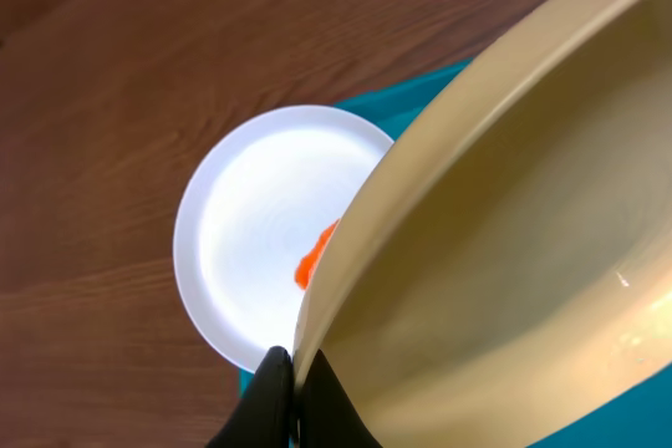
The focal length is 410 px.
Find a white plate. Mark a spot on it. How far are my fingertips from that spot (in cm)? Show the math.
Where the fingertips would meet: at (291, 368), depth ~ 9.5 cm
White plate: at (278, 178), depth ~ 30.1 cm
Forward = object depth - fingertip depth = 30.1 - 9.5 = 20.6 cm
Right of the fingertips ~ -1.2 cm
Down from the fingertips ~ -6.8 cm
Distance = sqrt(forward**2 + right**2 + down**2) = sqrt(20.6**2 + (-1.2)**2 + (-6.8)**2) = 21.7 cm
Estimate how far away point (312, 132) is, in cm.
28.7
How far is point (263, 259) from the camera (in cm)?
30.2
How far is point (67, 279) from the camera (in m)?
0.43
